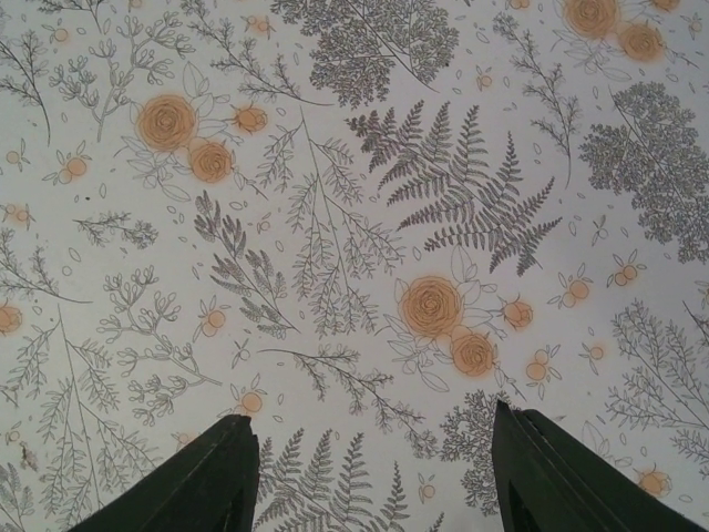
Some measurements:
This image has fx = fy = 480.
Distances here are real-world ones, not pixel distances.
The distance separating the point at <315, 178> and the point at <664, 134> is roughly ten inches.
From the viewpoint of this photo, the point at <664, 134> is thirteen inches away.
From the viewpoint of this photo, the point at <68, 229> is thirteen inches away.
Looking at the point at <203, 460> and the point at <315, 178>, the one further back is the point at <315, 178>.
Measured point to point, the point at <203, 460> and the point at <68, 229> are twelve inches apart.
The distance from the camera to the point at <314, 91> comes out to thirteen inches.
